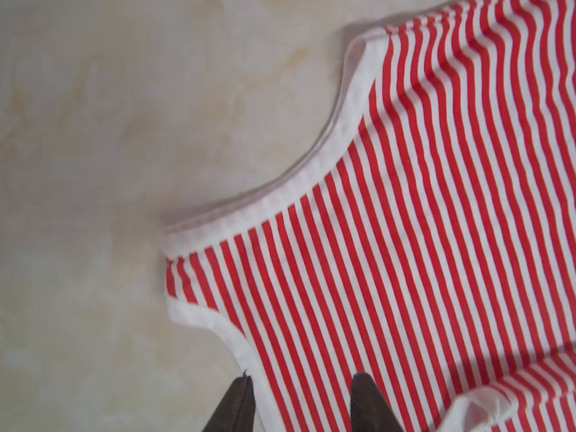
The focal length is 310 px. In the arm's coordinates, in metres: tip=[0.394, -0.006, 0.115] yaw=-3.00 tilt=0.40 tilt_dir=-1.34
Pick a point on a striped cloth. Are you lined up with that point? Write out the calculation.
Striped cloth: pixel (490, 250)
Where the gripper would land: (300, 294)
Gap right in the image ≈ 0.121 m
Gap up in the image ≈ 0.025 m
Image right, in the arm's axes = (cos(yaw), sin(yaw)) = (cos(-3.00), sin(-3.00)) = (-0.990, -0.141)
Image up, in the arm's axes = (-sin(yaw), cos(yaw)) = (0.141, -0.990)
Move = gap right × image right + gap up × image up = 0.121 × (-0.990, -0.141) + 0.025 × (0.141, -0.990) = (-0.116, -0.042) m
Target = tip + move = (0.394, -0.006) + (-0.116, -0.042) = (0.278, -0.048) m
Distance to move = √((-0.116)² + (-0.042)²) = 0.123 m
Lined up (within 0.02 m)? 0.123 ≥ 0.02, so no
